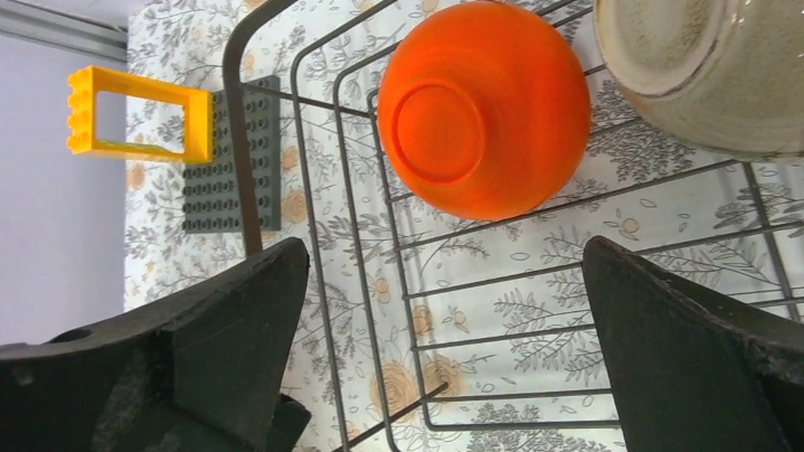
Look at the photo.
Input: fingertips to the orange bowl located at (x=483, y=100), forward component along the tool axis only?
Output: 3 inches
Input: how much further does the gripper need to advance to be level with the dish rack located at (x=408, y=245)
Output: 4 inches
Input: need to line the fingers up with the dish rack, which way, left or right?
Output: left
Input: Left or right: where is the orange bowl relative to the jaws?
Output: right
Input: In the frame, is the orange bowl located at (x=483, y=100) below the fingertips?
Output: no
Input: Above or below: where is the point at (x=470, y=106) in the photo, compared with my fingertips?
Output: above
